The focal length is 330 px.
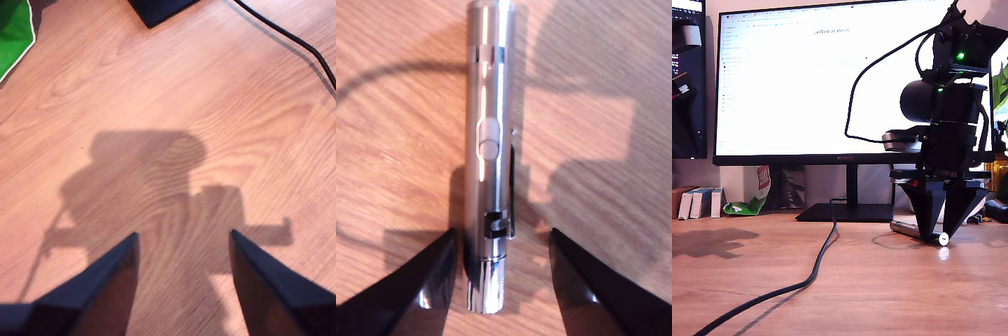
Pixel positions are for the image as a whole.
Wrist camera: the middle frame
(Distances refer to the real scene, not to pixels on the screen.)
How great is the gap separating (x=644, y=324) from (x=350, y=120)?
11.9cm

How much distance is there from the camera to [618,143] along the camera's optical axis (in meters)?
0.131

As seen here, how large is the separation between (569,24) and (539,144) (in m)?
0.045

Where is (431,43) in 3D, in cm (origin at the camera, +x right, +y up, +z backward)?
(-2.7, 4.6, -12.5)

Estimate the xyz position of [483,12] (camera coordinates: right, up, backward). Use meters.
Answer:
(-0.007, 0.049, -0.106)

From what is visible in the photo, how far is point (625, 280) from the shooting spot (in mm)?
91

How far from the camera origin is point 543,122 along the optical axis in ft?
0.428

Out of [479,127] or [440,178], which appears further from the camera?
[440,178]

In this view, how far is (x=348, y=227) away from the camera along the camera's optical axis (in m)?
0.138

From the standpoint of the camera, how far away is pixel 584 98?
0.422ft

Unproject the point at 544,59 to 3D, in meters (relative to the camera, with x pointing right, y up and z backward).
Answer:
(0.015, 0.041, -0.126)

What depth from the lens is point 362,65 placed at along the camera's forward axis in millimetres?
126

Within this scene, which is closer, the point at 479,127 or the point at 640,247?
the point at 479,127

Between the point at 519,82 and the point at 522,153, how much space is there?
0.027 metres

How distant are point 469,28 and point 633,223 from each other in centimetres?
9.7

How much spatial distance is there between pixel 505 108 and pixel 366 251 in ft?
0.276

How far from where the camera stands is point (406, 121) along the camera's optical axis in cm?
13.0

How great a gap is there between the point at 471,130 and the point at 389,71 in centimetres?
4.1

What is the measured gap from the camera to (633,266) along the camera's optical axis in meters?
0.140

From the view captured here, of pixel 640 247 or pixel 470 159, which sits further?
pixel 640 247

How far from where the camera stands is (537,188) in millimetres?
135
